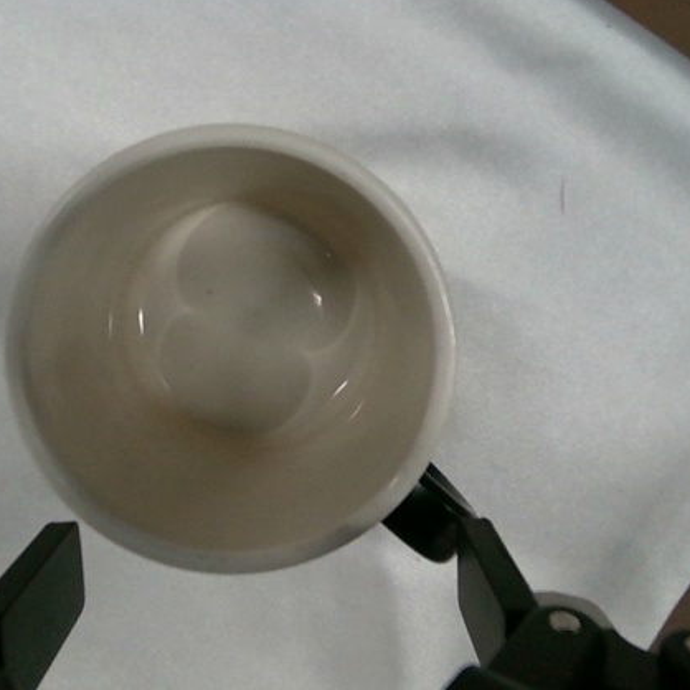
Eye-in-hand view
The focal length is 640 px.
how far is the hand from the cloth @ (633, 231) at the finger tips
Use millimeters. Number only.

157

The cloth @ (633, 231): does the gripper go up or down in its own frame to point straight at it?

up

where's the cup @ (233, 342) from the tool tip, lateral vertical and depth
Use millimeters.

15 left, then 39 up, then 54 forward

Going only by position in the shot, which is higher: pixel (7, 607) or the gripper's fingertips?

the gripper's fingertips

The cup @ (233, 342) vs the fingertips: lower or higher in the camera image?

higher

